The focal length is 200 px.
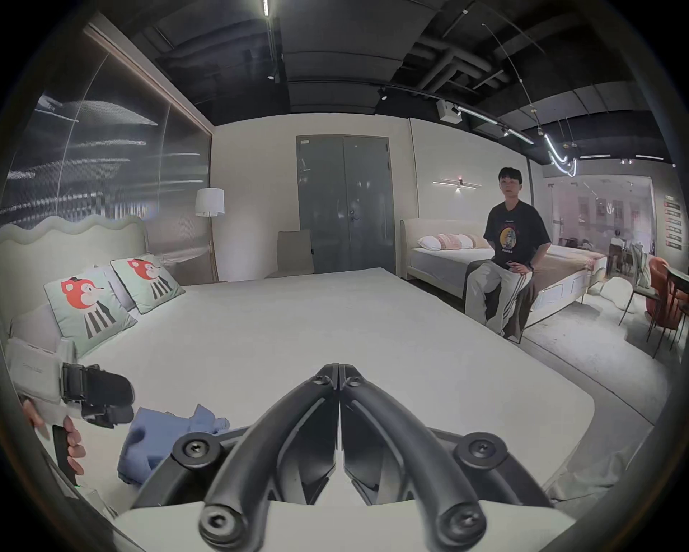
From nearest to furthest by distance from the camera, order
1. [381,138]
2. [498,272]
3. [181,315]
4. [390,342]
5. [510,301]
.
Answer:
[390,342] < [181,315] < [510,301] < [498,272] < [381,138]

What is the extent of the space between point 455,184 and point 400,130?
1.350 m

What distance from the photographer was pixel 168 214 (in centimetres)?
155.7

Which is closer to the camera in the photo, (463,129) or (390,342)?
(390,342)

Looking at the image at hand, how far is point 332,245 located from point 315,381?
2.957 m

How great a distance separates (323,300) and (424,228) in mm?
2573

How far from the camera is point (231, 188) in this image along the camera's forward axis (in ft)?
8.386

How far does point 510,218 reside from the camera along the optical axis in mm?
1145

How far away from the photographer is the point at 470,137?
2.909 metres

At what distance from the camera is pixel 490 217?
1.358 metres

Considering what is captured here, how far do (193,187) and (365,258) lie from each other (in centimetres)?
269.5

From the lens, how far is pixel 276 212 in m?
2.759

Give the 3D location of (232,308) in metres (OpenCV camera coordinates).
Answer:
(-0.498, 0.141, 0.817)

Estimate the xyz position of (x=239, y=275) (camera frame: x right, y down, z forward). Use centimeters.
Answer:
(-158.7, -3.1, 283.1)

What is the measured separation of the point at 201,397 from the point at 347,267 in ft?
9.352

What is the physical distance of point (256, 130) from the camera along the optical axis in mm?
2419

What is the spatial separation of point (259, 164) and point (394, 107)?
8.080 feet

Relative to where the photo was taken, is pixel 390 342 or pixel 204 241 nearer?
pixel 390 342

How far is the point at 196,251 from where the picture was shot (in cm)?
215.8

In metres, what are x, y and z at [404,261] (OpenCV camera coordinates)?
(0.939, -0.246, 3.114)

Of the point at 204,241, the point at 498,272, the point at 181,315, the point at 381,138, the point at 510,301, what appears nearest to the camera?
the point at 181,315

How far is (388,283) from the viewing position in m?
1.093

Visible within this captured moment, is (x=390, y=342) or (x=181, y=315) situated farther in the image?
(x=181, y=315)
